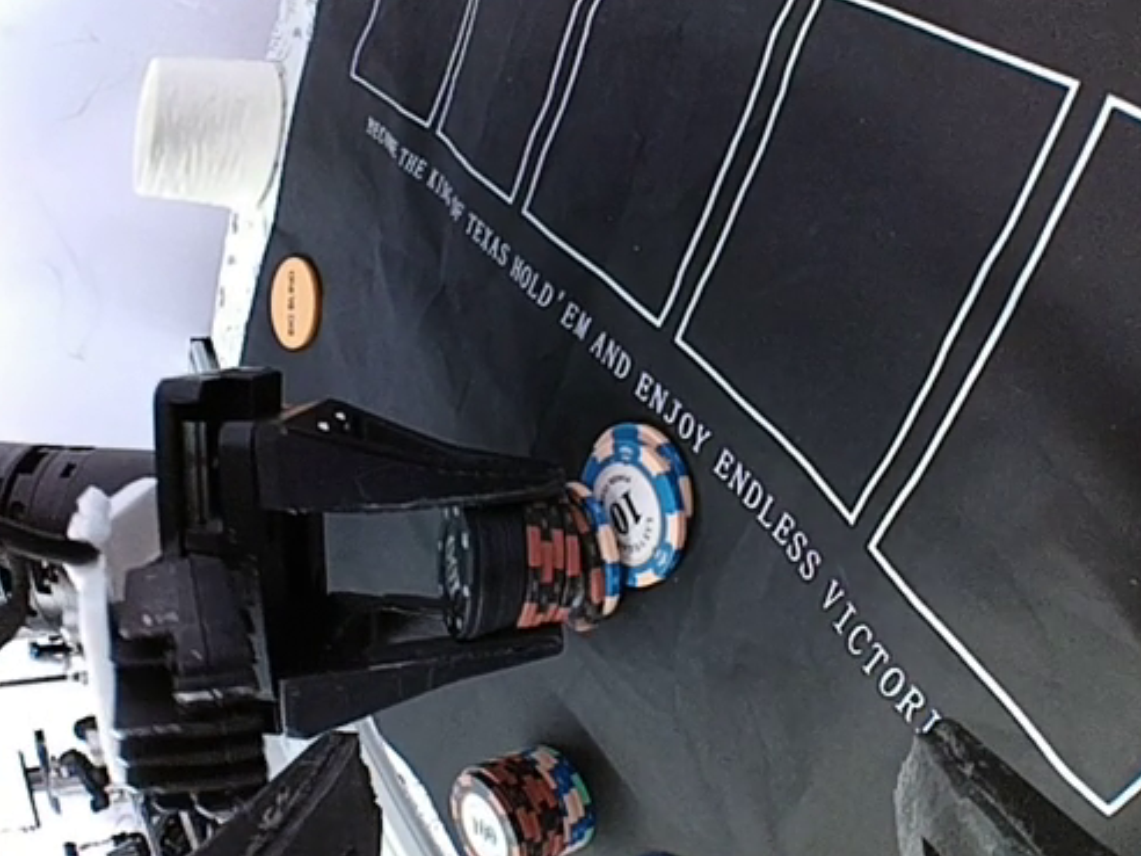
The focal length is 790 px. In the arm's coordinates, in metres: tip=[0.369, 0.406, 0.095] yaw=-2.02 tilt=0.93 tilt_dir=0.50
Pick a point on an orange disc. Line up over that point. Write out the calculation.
Orange disc: pixel (295, 281)
Where the gripper would land: (913, 638)
Offset right in the image ≈ -0.336 m
Offset up in the image ≈ 0.115 m
Image right, in the arm's axes = (cos(yaw), sin(yaw)) = (cos(-2.02), sin(-2.02)) = (-0.434, -0.901)
Image up, in the arm's axes = (-sin(yaw), cos(yaw)) = (0.901, -0.434)
Move = offset right * image right + offset up * image up = -0.336 * (-0.434, -0.901) + 0.115 * (0.901, -0.434) = (0.249, 0.253) m
Target = tip + move = (0.369, 0.406) + (0.249, 0.253) = (0.618, 0.659) m
Length of the move = sqrt(0.249^2 + 0.253^2) = 0.355 m
Lined up before moving (within 0.02 m)? 0.355 >= 0.02, so no
